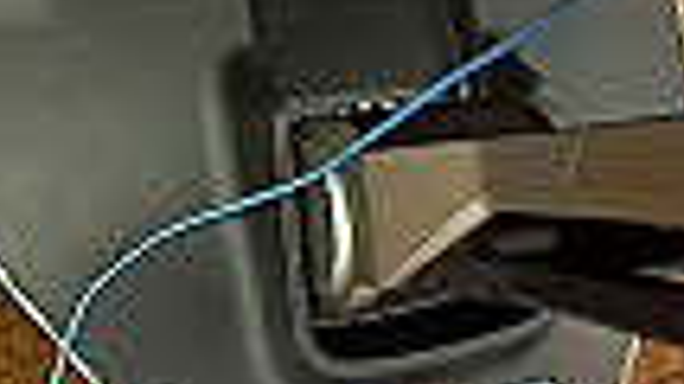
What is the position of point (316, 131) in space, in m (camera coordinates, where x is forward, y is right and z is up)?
(0.351, -0.016, 0.037)

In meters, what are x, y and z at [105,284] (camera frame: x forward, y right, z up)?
(0.347, -0.146, -0.058)

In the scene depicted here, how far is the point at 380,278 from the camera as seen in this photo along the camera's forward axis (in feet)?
1.004

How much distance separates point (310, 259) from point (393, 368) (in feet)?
0.322

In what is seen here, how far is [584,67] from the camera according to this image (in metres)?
0.527

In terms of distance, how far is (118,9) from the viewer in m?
0.368

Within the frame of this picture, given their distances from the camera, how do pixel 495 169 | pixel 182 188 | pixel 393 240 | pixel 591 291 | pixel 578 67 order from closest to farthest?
pixel 591 291 < pixel 495 169 < pixel 393 240 < pixel 182 188 < pixel 578 67

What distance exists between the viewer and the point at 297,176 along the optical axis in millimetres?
358

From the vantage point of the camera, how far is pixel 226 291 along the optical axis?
1.214ft

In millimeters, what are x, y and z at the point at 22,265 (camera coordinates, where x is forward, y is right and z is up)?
(335, -194, -45)

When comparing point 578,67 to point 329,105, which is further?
point 578,67

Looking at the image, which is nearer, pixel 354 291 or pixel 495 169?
pixel 495 169

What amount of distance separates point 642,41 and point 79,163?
1.628 ft

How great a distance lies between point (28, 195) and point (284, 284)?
6.65 inches

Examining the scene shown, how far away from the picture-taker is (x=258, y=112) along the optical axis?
14.43 inches

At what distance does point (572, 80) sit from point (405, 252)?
1.005ft

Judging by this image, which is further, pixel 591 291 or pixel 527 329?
pixel 527 329

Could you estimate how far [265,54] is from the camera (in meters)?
0.431

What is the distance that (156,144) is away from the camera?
0.367 m

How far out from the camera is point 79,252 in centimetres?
34.6

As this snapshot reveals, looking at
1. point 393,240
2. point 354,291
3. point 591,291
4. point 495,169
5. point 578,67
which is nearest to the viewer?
point 591,291

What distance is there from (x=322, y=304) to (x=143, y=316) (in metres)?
0.112

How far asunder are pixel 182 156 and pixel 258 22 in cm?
13.0
